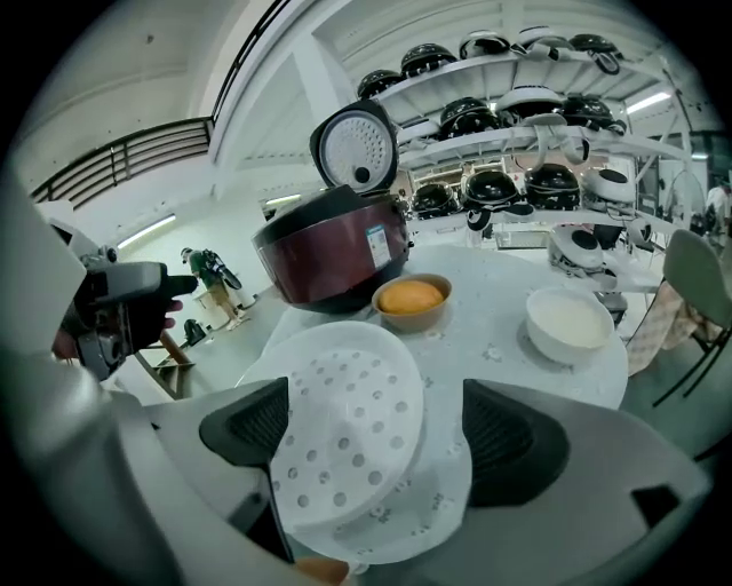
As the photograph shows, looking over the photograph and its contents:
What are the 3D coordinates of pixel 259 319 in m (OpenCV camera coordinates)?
(-1.968, 0.372, 2.760)

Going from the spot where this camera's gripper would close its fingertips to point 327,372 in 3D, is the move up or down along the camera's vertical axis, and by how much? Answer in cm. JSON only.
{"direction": "down", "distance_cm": 4.8}

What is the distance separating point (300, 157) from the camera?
303.6 centimetres

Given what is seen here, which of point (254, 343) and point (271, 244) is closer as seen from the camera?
point (271, 244)

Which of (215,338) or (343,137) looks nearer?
(343,137)

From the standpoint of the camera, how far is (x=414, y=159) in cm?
82.0

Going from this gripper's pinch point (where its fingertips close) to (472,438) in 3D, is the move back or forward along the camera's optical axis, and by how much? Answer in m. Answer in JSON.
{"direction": "back", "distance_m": 0.044}

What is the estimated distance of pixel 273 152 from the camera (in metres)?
2.444

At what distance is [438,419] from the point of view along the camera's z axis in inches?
5.35

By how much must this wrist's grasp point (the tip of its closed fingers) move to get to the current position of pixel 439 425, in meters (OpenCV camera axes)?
(0.070, 0.062, 0.024)

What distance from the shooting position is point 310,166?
3426 millimetres

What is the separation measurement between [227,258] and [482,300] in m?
4.648

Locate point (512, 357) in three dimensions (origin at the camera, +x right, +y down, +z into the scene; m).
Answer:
(0.162, 0.066, 0.158)

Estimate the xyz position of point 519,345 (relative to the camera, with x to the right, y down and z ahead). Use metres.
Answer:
(0.180, 0.055, 0.166)

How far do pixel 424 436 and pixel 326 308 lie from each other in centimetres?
23.7

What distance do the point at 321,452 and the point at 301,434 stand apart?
0.114 feet

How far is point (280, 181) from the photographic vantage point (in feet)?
13.223

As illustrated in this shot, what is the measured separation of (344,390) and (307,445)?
7.4 centimetres

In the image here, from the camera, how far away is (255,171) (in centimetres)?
249.5

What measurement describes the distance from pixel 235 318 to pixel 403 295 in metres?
3.807

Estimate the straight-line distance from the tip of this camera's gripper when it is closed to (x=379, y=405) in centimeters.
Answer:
8.3

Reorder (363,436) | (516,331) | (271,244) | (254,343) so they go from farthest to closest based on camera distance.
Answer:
(254,343)
(271,244)
(516,331)
(363,436)

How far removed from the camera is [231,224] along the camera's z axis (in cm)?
322.5

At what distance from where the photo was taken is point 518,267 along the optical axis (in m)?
0.304

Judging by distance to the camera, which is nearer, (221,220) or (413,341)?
(413,341)

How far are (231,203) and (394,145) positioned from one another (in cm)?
469.5

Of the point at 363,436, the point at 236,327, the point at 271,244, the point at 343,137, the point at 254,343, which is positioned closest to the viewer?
the point at 363,436
